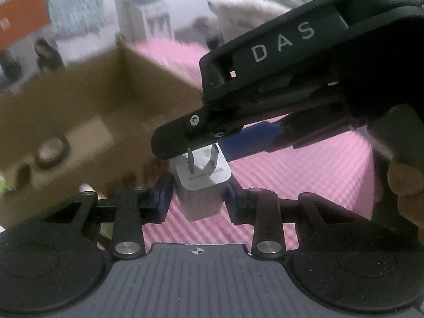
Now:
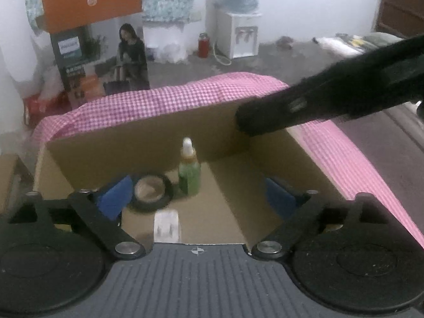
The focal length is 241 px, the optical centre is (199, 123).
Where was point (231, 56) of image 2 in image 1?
hidden
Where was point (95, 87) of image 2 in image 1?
hidden
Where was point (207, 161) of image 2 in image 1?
[100, 114]
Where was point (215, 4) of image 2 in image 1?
[125, 3]
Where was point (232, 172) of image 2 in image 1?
[122, 118]
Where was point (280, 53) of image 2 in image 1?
[197, 33]
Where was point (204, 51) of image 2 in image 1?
hidden
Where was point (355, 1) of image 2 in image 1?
out of view
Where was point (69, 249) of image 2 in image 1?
on the gripper
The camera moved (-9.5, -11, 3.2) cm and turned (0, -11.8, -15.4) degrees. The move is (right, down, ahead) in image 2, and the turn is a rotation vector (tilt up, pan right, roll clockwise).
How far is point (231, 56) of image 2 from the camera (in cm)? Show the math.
Match in image 1: hidden, so can't triangulate
Estimated depth ≈ 175.8 cm
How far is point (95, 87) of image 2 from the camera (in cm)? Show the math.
Match in image 1: hidden, so can't triangulate
Estimated depth ≈ 111.9 cm
